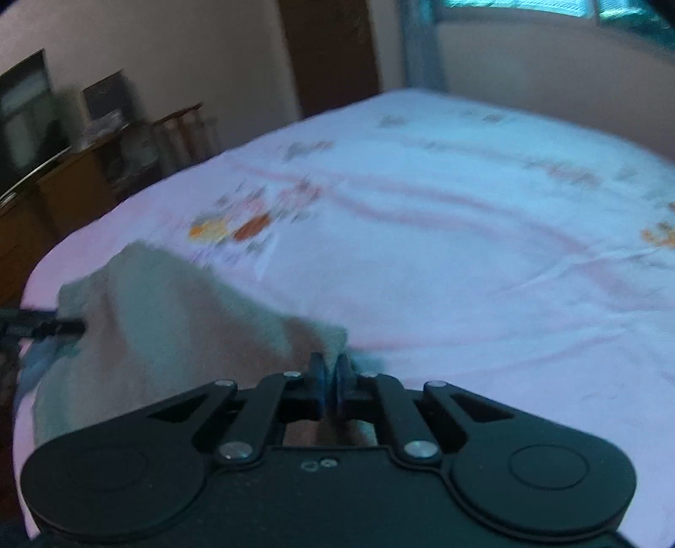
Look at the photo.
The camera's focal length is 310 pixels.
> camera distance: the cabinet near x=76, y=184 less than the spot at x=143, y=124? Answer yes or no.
Yes.
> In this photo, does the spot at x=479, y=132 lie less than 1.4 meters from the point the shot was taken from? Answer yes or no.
Yes.
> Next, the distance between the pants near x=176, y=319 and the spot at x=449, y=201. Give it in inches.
My estimate is 13.0 inches.
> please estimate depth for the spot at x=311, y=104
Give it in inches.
The camera is 83.5 inches from the spot at x=311, y=104.
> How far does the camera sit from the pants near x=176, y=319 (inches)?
Roughly 9.3 inches.
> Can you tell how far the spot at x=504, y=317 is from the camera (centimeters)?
Around 22.2 centimeters.
